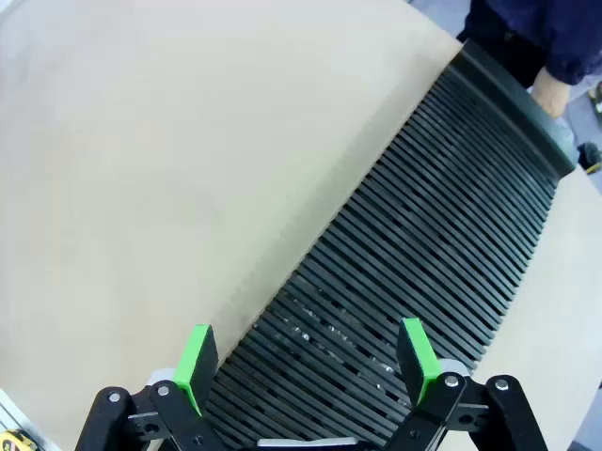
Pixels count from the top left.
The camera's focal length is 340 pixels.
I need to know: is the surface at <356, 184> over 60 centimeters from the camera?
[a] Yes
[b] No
b
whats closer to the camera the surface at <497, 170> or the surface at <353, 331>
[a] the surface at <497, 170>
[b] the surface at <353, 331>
b
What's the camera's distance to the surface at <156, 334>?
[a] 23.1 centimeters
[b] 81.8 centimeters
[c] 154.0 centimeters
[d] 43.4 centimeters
a
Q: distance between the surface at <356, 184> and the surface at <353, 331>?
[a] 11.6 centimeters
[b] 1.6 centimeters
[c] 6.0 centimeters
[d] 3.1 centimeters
a
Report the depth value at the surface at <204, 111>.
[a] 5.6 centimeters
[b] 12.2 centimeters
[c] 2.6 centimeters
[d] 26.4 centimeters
d
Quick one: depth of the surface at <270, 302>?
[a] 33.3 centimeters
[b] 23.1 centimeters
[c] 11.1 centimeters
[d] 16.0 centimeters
b
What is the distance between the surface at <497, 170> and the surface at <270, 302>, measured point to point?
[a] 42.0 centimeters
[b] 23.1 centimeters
b
